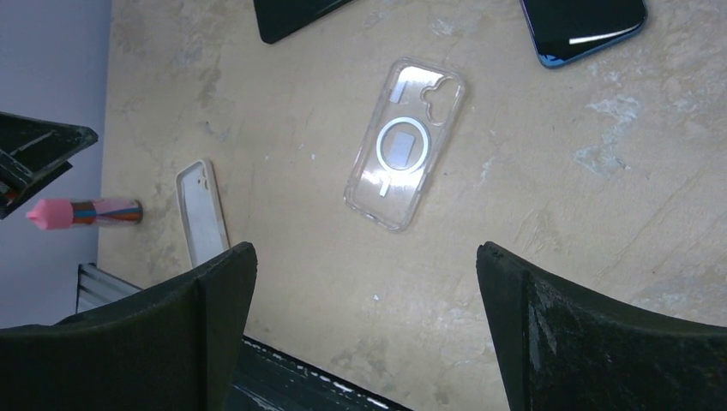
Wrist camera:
1. Am I, at my fingertips, closer than 20 inches to the dark phone at column 576, row 26?
yes
